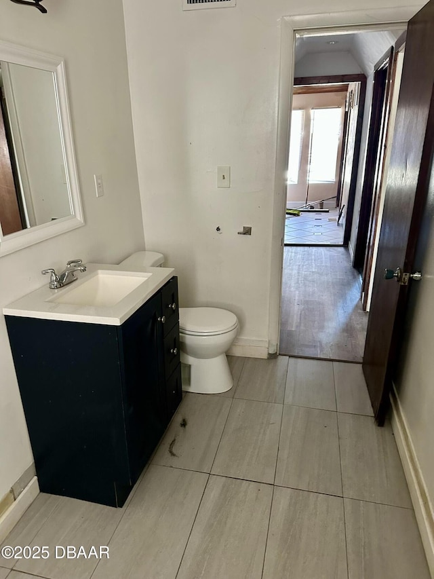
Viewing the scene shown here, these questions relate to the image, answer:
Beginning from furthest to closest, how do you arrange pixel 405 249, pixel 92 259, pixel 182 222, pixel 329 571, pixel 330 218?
1. pixel 330 218
2. pixel 182 222
3. pixel 92 259
4. pixel 405 249
5. pixel 329 571

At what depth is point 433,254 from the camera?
63.5 inches

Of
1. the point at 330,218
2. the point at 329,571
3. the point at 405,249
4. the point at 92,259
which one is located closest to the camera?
the point at 329,571

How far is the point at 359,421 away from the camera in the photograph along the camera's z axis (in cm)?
211

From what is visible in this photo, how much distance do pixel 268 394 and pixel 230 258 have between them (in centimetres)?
89

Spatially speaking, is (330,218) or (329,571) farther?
(330,218)

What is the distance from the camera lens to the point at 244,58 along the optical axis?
7.11 ft

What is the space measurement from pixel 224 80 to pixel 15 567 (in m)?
2.47

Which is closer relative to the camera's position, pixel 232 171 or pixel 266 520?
pixel 266 520

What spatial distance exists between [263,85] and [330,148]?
248 inches

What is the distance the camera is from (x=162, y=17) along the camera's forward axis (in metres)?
2.19

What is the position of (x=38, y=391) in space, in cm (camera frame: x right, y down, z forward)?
(-70, 40, 155)

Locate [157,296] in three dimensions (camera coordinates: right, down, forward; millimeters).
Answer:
(-261, 30, 1722)

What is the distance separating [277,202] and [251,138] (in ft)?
1.32

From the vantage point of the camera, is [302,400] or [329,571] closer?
[329,571]

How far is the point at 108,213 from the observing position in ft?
7.17

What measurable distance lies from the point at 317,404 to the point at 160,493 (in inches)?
40.1

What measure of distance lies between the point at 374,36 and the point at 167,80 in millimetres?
2184

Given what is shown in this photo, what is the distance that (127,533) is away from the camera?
153cm

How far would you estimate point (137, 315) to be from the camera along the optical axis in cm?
152

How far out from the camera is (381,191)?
10.4ft

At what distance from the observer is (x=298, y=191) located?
8.39 meters

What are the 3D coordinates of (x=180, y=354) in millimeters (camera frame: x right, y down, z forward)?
(-209, 369, 2213)
